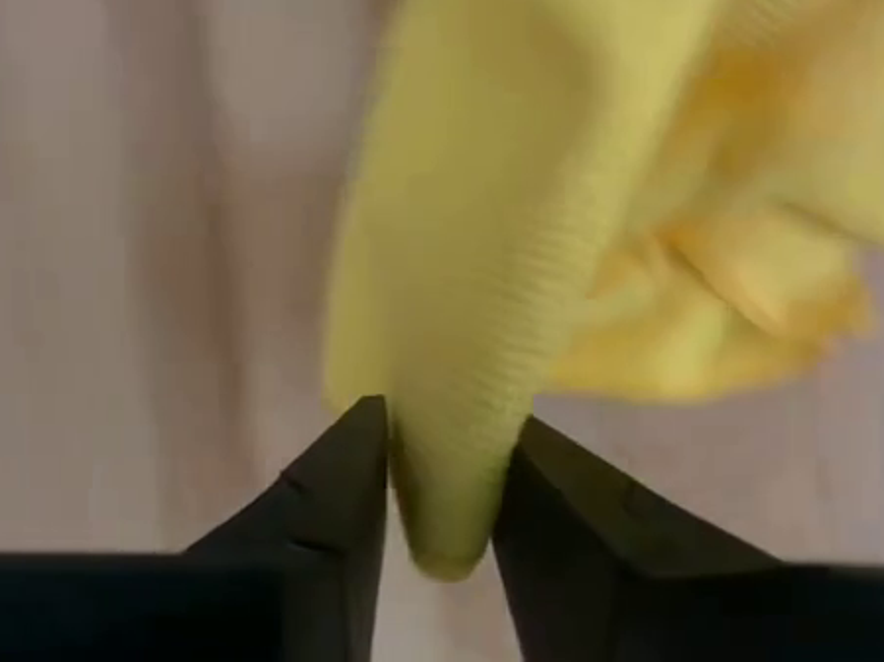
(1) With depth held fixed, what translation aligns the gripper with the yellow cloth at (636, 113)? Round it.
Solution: Right: 3 cm; up: 5 cm.
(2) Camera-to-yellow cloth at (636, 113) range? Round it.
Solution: Approx. 10 cm.
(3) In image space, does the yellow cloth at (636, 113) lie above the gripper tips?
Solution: Yes.
